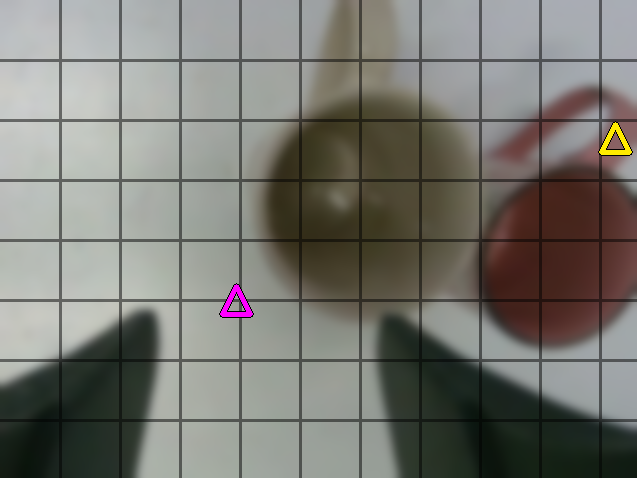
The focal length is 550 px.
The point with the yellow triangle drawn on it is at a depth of 10.5 inches.
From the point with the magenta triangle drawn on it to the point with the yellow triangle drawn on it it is 8.9 inches.
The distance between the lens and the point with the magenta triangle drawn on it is 13.9 inches.
